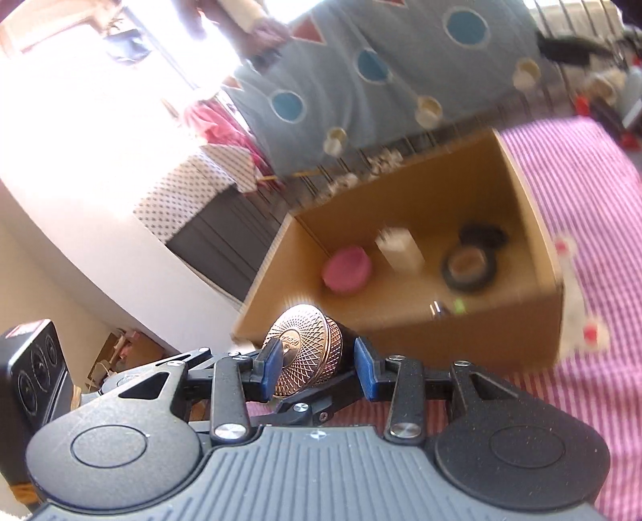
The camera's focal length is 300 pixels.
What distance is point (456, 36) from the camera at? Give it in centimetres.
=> Around 90cm.
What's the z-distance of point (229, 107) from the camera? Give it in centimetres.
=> Depth: 159cm.
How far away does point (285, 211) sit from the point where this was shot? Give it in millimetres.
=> The camera is 1871mm from point (285, 211).
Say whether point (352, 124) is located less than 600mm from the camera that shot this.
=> nope
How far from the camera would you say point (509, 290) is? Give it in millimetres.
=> 254mm or so.
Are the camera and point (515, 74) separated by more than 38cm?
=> yep
